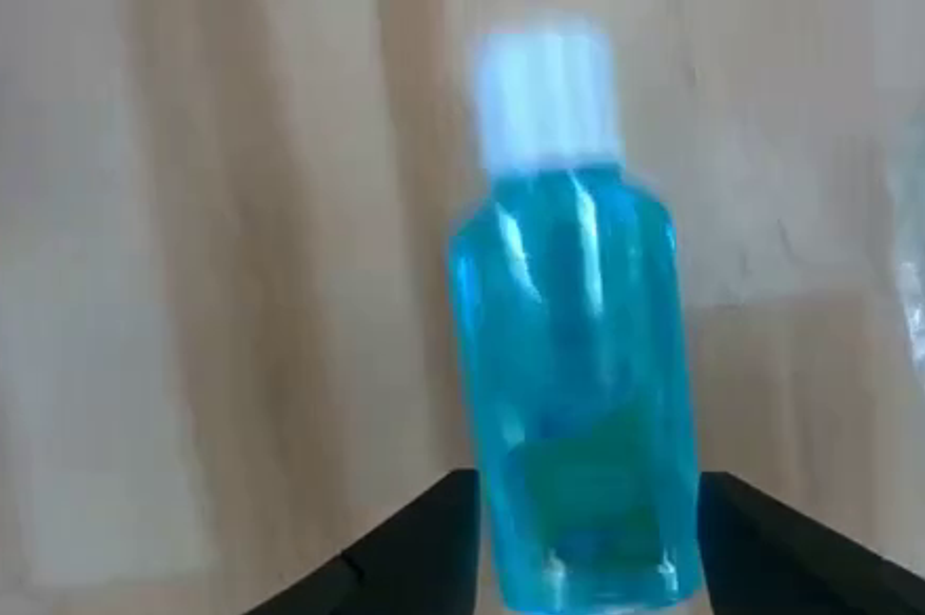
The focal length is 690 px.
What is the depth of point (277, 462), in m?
0.121
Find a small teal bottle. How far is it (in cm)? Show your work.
Pixel: (572, 401)
Endpoints: (457, 332), (681, 310)
Apparent size = √((681 − 457)² + (332 − 310)²) = 225 px
Physical size ≈ 3.5 cm
Distance = focal length × physical size ÷ apparent size = 690 × 3.5 ÷ 225 = 10.7 cm
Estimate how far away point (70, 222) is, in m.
0.116
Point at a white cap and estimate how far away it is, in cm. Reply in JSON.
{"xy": [546, 95], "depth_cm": 9.7}
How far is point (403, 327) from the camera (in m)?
0.119
